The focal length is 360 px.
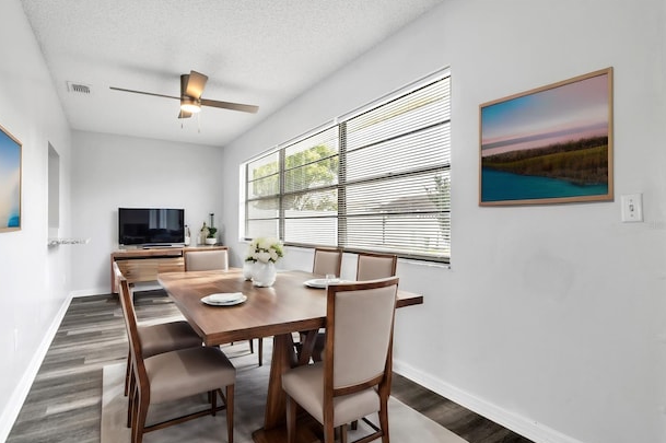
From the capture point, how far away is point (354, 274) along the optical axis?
3.39 m

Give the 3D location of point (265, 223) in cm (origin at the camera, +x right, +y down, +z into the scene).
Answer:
(-106, 4, 562)

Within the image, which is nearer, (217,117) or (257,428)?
(257,428)

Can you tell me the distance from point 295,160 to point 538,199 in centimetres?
329

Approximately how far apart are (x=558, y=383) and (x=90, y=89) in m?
5.18

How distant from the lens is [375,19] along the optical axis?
2777 millimetres

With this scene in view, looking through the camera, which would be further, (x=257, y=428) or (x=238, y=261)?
(x=238, y=261)

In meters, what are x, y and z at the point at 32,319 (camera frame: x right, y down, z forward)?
(-2.31, 0.76, 2.77)

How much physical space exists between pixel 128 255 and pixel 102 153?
1.88 meters

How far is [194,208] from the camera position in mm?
6940

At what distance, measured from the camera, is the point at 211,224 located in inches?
278

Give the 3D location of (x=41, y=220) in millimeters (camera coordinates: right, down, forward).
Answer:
(-2545, -8, 3144)

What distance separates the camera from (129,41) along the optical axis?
3073 mm

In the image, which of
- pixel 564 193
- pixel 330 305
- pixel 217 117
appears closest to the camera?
pixel 330 305

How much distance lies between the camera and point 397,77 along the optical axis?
9.69ft

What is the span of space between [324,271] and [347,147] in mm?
1313

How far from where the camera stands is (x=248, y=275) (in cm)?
271

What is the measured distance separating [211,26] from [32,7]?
4.03 feet

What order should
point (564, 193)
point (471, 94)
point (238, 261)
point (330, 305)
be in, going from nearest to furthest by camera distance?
point (330, 305) → point (564, 193) → point (471, 94) → point (238, 261)

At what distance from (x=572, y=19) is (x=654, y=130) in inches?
28.8

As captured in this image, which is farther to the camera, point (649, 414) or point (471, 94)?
point (471, 94)

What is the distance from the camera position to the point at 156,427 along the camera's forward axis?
1.76 metres

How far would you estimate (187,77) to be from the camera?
12.1ft
